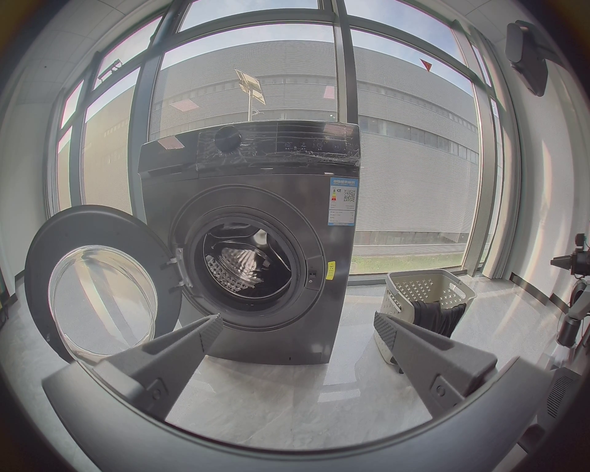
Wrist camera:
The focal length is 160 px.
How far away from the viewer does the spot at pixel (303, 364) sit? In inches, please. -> 21.7
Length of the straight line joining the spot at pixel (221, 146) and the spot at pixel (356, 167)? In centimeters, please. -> 30.6
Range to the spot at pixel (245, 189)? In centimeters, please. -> 34.7
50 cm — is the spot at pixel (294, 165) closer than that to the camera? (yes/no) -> yes
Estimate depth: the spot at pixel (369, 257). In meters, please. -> 1.131
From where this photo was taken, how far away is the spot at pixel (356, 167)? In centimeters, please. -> 33.0
